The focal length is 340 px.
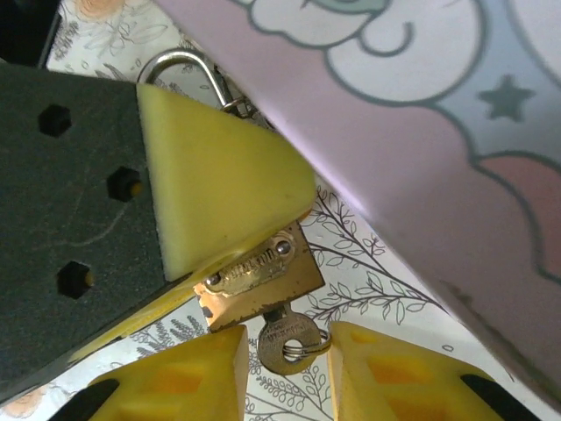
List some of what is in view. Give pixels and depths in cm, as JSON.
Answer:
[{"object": "padlock", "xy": [263, 273], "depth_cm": 7.9}, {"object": "thin silvery key", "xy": [284, 339], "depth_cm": 8.6}]

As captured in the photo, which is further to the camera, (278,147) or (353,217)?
(353,217)

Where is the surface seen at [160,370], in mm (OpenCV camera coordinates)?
(-25, 33, 70)

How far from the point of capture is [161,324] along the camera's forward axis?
0.434 ft

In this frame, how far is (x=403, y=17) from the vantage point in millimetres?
50

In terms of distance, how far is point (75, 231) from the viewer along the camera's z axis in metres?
0.056

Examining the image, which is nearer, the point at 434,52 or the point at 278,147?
the point at 434,52

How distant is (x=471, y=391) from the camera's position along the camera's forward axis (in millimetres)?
59

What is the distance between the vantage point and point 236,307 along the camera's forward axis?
81 mm

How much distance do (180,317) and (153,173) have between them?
0.292 ft

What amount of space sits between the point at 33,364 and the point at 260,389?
0.262 feet

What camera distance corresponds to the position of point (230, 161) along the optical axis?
65mm

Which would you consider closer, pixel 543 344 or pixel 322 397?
pixel 543 344

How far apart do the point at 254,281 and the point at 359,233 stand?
51mm

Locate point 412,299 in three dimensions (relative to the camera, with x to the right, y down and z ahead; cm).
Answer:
(4.1, 2.8, 10.8)

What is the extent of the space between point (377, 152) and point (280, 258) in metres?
0.039

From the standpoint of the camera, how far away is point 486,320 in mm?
41

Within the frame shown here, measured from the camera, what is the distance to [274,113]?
0.175 ft
